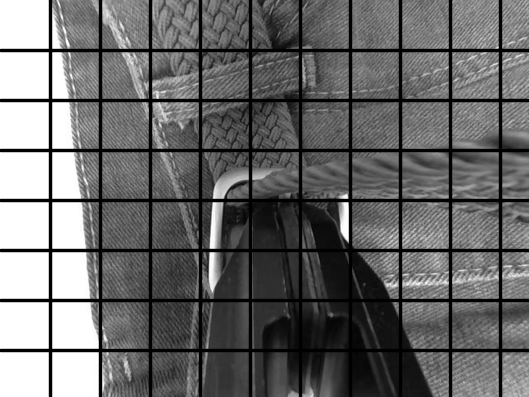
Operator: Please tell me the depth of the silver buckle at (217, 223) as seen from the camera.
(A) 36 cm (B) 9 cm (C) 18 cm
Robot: B
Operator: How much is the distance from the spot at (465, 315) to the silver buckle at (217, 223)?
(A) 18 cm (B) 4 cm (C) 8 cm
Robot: C
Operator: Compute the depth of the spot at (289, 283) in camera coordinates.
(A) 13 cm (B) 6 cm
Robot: B
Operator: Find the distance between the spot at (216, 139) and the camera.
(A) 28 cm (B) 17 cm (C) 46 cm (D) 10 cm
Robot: D
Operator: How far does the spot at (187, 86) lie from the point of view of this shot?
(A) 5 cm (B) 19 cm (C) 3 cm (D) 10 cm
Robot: D
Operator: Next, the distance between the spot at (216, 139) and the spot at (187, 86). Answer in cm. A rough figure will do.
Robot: 2 cm
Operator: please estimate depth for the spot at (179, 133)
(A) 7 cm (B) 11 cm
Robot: B
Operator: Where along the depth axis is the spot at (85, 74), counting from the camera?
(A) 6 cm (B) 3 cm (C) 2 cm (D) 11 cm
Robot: D
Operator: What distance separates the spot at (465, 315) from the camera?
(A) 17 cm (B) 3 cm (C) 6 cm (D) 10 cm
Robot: D
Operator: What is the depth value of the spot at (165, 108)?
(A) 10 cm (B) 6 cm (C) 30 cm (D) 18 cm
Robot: A
